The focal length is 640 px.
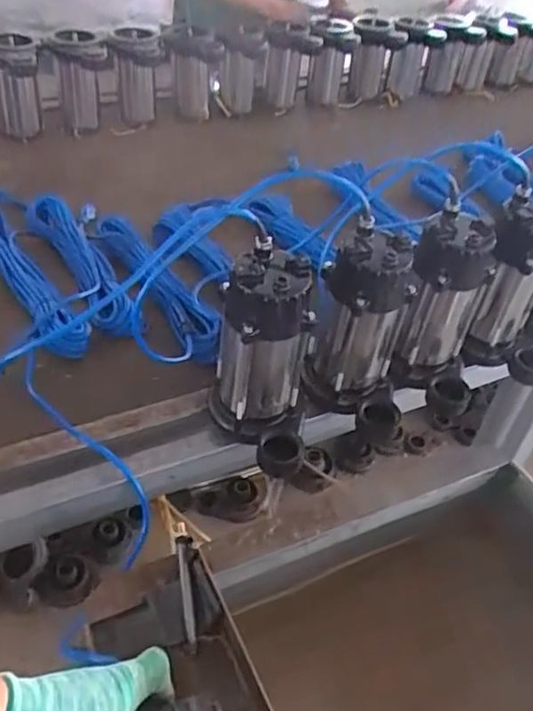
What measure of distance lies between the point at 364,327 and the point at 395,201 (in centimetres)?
52.6

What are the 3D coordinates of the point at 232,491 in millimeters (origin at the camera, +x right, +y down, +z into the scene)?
(-86, 345, 1626)

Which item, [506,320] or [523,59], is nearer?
[506,320]

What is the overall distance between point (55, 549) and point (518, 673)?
1.057 meters

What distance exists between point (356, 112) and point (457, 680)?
131.9 cm

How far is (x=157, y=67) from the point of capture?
142.6 centimetres

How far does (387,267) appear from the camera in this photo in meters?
0.709

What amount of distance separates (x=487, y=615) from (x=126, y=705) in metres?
0.455

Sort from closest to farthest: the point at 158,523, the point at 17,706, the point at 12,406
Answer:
1. the point at 17,706
2. the point at 12,406
3. the point at 158,523

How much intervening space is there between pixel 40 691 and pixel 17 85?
116.5 cm

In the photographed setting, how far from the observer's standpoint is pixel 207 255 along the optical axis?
966mm

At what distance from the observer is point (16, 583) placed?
1.388 m

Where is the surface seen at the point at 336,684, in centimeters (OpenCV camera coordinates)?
(8.2, 38.4, 74.6)

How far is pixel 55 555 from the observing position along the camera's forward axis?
1.452 metres

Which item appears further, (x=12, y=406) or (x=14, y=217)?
(x=14, y=217)

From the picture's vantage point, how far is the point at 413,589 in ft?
2.476

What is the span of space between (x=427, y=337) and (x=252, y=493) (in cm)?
90.0

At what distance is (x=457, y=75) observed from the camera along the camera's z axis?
66.92 inches

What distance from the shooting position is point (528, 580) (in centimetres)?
72.9

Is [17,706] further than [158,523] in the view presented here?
No

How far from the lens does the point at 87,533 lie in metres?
1.453

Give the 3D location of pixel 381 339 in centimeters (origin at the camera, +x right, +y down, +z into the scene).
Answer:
(14.7, -2.0, 81.8)

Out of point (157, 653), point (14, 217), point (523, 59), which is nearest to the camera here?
point (157, 653)
